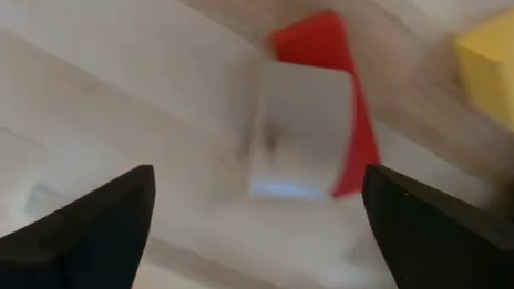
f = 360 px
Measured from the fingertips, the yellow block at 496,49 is 4.2 in away.
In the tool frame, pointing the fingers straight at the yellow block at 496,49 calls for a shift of 3.7 in to the right and 1.3 in up.
